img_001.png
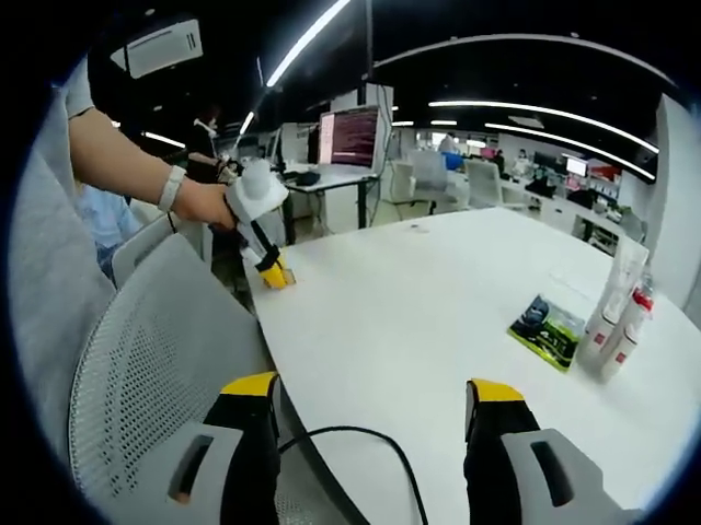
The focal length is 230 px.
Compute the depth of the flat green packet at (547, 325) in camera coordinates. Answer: 28.1 cm.
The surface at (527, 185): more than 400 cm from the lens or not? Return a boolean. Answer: False
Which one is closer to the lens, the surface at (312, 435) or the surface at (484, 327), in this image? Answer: The surface at (312, 435) is closest.
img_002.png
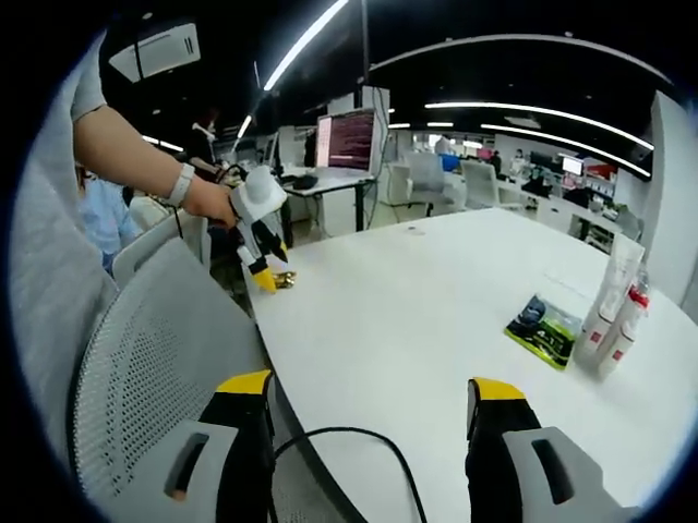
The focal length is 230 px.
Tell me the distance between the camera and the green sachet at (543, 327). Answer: I'd estimate 27.7 cm.
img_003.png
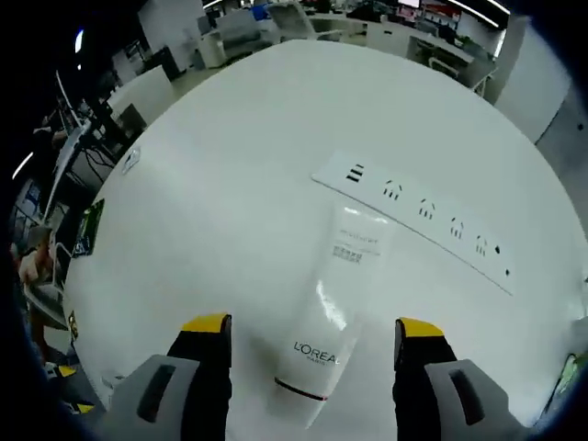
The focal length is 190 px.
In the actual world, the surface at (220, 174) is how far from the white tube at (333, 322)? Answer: Roughly 20.0 cm.
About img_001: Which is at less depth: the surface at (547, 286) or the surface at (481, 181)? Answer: The surface at (547, 286).
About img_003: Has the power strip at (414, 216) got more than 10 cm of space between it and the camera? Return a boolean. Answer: True
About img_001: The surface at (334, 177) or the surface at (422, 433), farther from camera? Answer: The surface at (334, 177) is the farther one.
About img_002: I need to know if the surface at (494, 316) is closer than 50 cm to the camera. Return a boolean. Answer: True
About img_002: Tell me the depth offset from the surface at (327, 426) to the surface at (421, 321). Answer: Roughly 13.3 cm.
